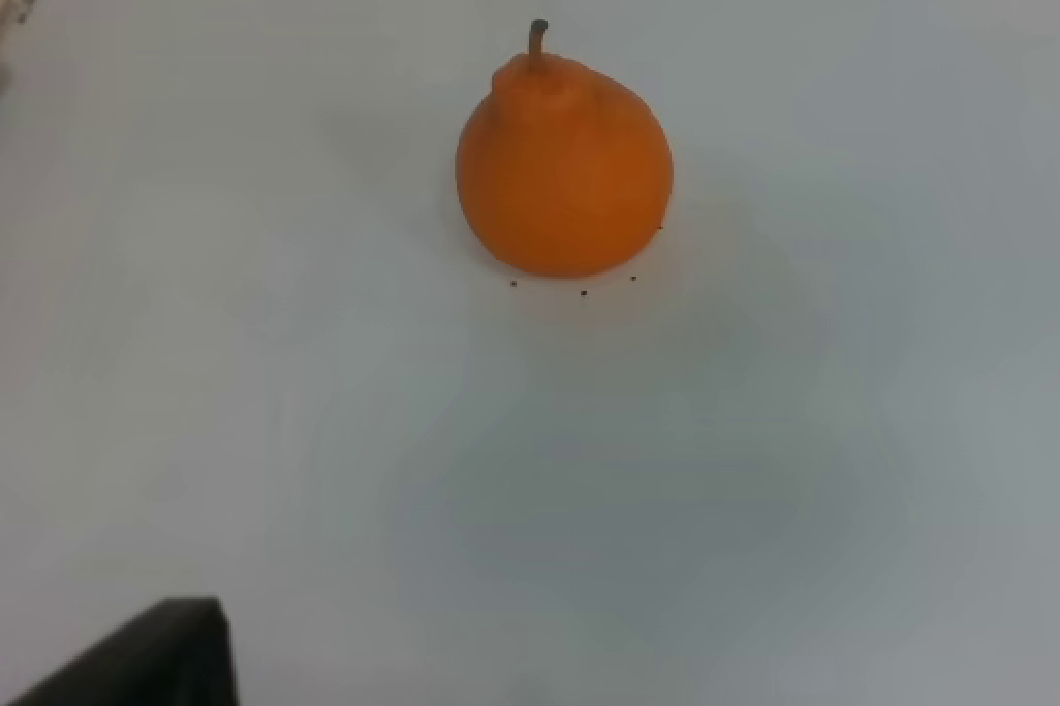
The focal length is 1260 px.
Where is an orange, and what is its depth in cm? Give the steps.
Position in the image: (563, 166)
Endpoints: (477, 105), (650, 243)
Apparent size = √((650 − 477)² + (243 − 105)²) = 221 px
Actual size ≈ 8.5 cm
Depth = focal length × actual size / apparent size = 1260 × 8.5 / 221 = 48.5 cm
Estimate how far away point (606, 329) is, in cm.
48.6
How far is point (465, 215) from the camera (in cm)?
52.7
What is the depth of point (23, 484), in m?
0.442
